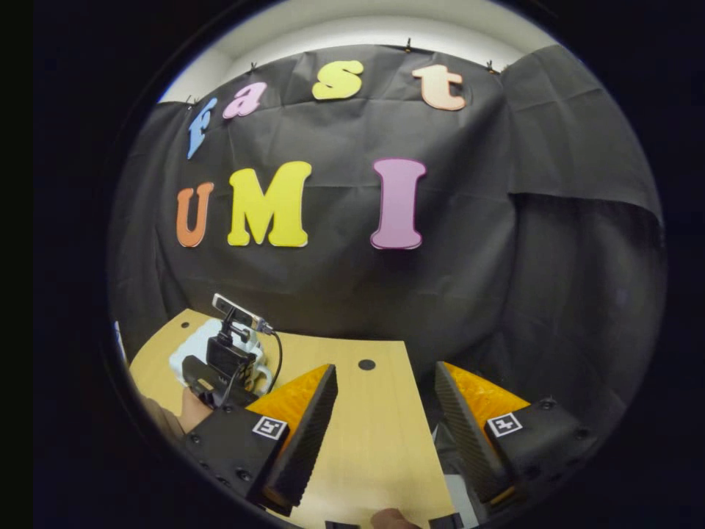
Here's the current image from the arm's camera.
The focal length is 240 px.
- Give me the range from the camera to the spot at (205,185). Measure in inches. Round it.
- 31 inches
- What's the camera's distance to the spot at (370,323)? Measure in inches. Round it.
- 31 inches
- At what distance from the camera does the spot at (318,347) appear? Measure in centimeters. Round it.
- 76 centimeters
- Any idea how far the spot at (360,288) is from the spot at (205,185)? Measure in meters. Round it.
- 0.83 meters
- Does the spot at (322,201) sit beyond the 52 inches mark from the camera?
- nope
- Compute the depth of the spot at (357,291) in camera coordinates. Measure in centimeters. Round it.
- 76 centimeters
